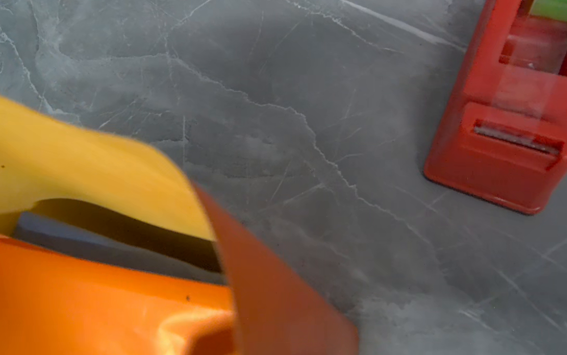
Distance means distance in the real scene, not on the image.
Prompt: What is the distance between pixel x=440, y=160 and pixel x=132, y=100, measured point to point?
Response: About 9.9 in.

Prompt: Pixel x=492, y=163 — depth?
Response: About 6.7 in.

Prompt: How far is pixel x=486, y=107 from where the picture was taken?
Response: About 6.3 in.

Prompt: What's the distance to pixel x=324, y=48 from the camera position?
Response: About 10.5 in.

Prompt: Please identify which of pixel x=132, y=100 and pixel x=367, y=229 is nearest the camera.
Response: Pixel x=367, y=229.

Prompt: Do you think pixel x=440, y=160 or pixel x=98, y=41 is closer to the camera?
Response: Pixel x=440, y=160.

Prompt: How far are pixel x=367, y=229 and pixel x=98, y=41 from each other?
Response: About 12.2 in.

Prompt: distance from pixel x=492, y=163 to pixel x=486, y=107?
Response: About 1.0 in.

